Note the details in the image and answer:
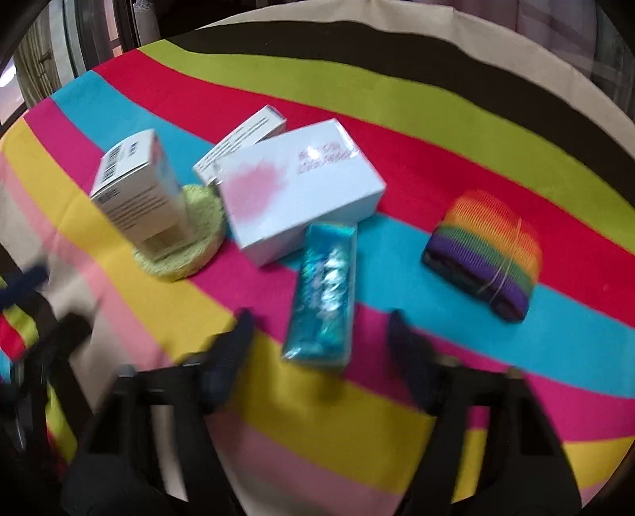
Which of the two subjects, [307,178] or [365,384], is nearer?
[365,384]

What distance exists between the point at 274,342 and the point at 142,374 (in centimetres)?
6.9

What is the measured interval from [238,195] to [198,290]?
0.065 m

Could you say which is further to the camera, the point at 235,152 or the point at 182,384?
the point at 235,152

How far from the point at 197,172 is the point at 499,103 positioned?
22.5 centimetres

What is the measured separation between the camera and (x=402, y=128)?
157 millimetres

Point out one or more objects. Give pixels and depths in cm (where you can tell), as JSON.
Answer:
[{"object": "teal box", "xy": [324, 286], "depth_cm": 10.3}, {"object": "mat", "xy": [199, 234], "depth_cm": 14.2}, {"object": "band", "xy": [486, 254]}, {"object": "flat box", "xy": [302, 187], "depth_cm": 13.0}, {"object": "slim box", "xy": [242, 139], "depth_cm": 15.1}, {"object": "carton", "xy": [137, 191], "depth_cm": 9.2}]

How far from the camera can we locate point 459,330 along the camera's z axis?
4.54 inches

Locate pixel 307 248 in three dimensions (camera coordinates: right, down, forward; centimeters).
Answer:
(-0.7, 0.0, 11.7)

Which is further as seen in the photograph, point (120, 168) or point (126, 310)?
point (126, 310)

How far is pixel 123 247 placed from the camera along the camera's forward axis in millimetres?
159

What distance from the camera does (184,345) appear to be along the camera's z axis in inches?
4.56

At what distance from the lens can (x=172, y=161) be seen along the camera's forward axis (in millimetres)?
179

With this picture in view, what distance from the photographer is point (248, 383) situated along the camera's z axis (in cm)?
10.5

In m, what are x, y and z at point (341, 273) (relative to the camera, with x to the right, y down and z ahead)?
(0.009, 0.011, 0.107)

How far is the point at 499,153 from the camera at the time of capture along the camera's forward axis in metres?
0.132

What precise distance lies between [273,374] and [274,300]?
42 mm

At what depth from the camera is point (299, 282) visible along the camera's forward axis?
4.21 inches
